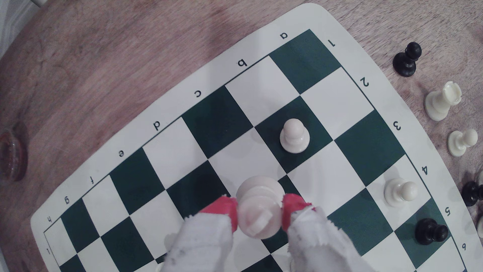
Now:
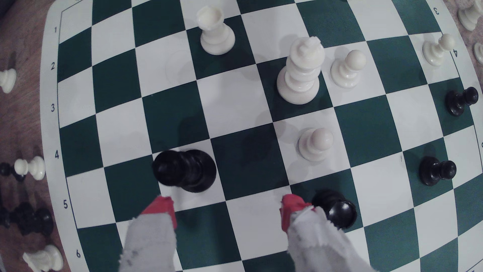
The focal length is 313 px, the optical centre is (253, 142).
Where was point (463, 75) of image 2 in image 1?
[436, 192]
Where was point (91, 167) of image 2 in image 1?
out of view
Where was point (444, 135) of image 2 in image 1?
[416, 268]
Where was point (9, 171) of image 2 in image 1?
out of view
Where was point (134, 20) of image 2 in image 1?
[106, 251]
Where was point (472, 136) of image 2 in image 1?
[450, 247]
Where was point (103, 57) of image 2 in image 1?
out of view
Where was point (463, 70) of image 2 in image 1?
[435, 185]
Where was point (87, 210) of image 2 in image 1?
out of view
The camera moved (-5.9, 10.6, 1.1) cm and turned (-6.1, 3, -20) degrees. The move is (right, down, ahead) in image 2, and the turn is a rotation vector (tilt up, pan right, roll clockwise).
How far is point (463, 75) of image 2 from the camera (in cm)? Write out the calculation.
Match in image 1: (436, 192)
Lens distortion: too large to triangulate
Depth by eye ≈ 17.7 cm
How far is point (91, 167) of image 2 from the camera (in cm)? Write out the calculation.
Match in image 1: out of view, so can't triangulate
Depth by eye ≈ 17.9 cm
